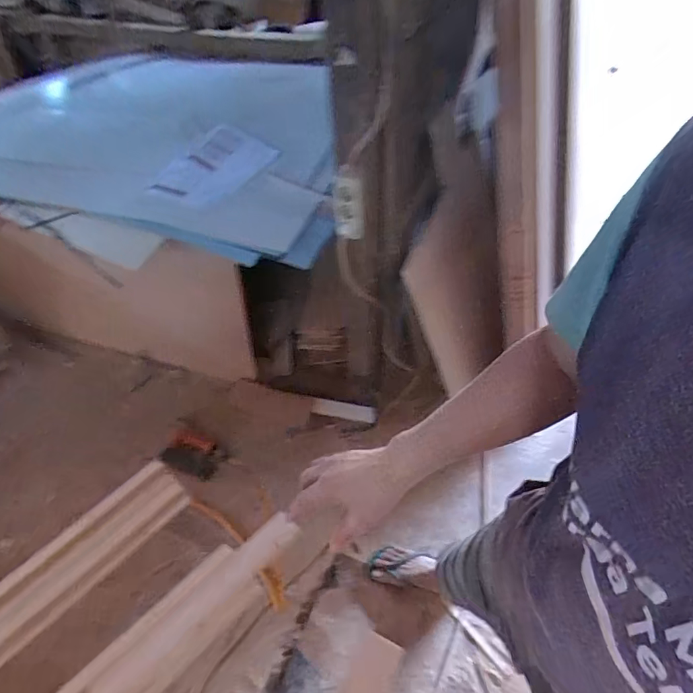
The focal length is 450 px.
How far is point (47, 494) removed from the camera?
6.250 feet

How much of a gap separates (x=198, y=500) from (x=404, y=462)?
1.168 meters

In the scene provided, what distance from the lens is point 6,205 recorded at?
144.1cm

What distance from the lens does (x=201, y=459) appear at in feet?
5.276

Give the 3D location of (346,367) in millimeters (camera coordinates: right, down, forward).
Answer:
(-1, 79, 1686)

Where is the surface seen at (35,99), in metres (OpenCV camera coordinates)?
(-1.164, -0.925, 1.690)

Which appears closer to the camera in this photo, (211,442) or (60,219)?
(60,219)

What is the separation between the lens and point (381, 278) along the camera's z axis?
1311mm

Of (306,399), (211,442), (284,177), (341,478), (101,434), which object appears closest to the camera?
(341,478)

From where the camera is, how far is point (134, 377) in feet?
6.564

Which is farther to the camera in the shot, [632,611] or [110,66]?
[110,66]

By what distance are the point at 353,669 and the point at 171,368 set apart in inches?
54.33

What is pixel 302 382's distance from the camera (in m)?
1.733

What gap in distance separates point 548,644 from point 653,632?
133 mm

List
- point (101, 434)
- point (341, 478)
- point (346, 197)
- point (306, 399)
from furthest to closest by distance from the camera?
1. point (101, 434)
2. point (306, 399)
3. point (346, 197)
4. point (341, 478)

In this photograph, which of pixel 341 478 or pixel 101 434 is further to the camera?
pixel 101 434

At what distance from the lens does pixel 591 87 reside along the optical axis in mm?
1254

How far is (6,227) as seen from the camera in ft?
5.159

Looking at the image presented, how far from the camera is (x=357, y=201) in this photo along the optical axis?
1.044 meters

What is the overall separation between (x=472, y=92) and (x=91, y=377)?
1935 mm

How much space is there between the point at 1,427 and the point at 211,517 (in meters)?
1.076

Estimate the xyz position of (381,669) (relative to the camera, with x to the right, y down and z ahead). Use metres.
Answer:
(0.091, 0.844, 1.180)

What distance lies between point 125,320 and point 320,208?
91.5 centimetres
